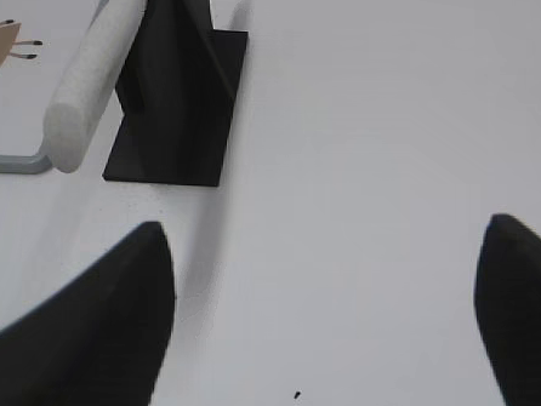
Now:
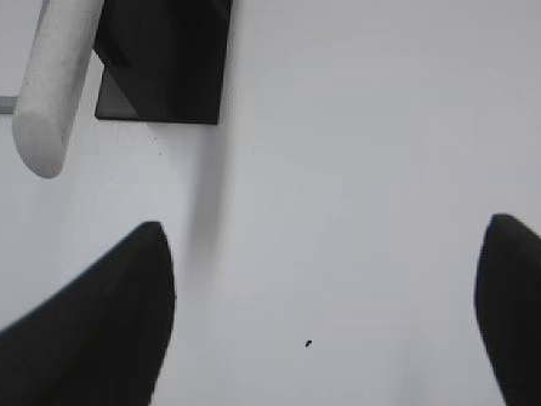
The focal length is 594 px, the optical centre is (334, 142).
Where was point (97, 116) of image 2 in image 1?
[105, 177]
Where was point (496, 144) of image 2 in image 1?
[483, 212]
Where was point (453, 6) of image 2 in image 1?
[437, 97]
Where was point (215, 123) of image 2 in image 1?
[215, 186]
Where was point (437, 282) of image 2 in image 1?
[431, 339]
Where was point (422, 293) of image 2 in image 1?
[416, 350]
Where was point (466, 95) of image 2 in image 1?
[452, 168]
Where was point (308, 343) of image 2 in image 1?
[299, 399]
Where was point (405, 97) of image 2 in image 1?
[396, 169]
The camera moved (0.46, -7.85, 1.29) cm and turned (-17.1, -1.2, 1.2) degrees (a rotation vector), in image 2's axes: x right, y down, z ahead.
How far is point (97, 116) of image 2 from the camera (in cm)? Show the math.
Same point in image 1: (105, 177)
Lens distortion: small
Corrected for the turn = (105, 177) rotated by (17.1, 1.2, -1.2) degrees = (112, 2)
Shift in y = 2 - 116 = -114 px
Pixels from centre = 2 - 142 = -140 px
Depth = (focal length × move down - pixels from centre × move ahead) / shift = (594 × (-7.85) - (-140) × 1.29) / (-114) = (-4662.9 - (-180.6)) / (-114) = -4482.3 / (-114) = 39.3 cm
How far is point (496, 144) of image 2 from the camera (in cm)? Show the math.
Same point in image 1: (483, 212)
Lens distortion: small
Corrected for the turn = (483, 212) rotated by (17.1, 1.2, -1.2) degrees = (498, 30)
Shift in y = 30 - 144 = -114 px
Pixels from centre = 30 - 142 = -112 px
Depth = (focal length × move down - pixels from centre × move ahead) / shift = (594 × (-7.85) - (-112) × 1.29) / (-114) = (-4662.9 - (-144.48)) / (-114) = -4518.42 / (-114) = 39.6 cm
